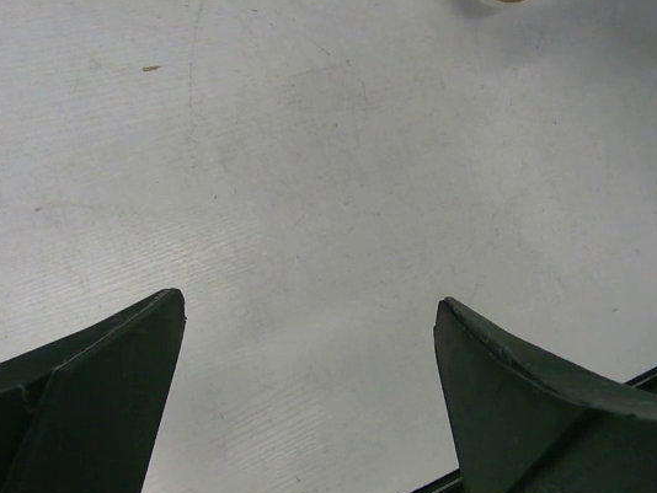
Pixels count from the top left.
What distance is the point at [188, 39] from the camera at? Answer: I'd estimate 34.9 centimetres.
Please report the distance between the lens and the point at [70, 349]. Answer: 9.4 centimetres.
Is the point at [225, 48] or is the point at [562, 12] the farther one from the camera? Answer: the point at [562, 12]
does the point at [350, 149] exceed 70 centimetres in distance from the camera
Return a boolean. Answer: False
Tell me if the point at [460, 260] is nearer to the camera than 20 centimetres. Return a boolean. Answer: False
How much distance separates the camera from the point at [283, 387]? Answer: 32.8 centimetres.
